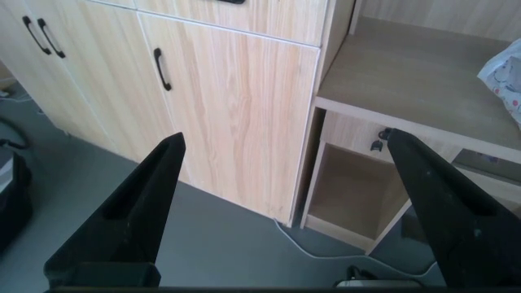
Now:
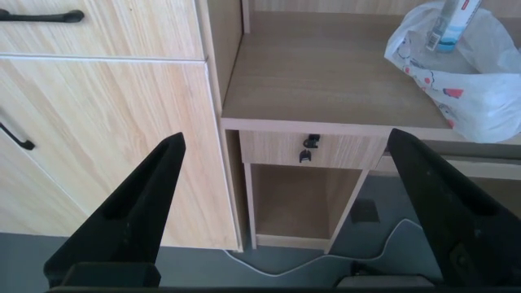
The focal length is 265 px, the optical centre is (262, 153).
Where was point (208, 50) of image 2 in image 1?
[324, 40]
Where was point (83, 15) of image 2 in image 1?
[245, 0]
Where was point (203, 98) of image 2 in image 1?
[307, 76]
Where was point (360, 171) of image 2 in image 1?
hidden
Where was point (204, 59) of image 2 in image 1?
[319, 46]
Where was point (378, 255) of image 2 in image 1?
[420, 273]
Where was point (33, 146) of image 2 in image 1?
[170, 88]
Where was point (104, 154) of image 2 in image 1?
[215, 106]
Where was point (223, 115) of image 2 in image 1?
[318, 94]
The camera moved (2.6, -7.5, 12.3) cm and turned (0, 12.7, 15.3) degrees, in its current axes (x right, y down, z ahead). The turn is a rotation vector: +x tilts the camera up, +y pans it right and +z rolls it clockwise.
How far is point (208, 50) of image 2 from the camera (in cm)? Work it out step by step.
Match in image 1: (324, 40)
Lens distortion: small
Without the rotation = (324, 40) rotated by (0, -12.7, -15.3) degrees = (234, 37)
Parallax in x = 234 - 208 = 26 px
Pixels from centre = 234 - 262 = -28 px
Depth = (focal length * move right - pixels from centre * move ahead) / parallax = (265 * 2.6 - (-28) * 12.3) / 26 = (689 - (-344.4)) / 26 = 1033.4 / 26 = 39.7 cm
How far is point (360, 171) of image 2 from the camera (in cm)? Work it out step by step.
Match in image 1: hidden, so can't triangulate
Estimated depth ~ 64.8 cm
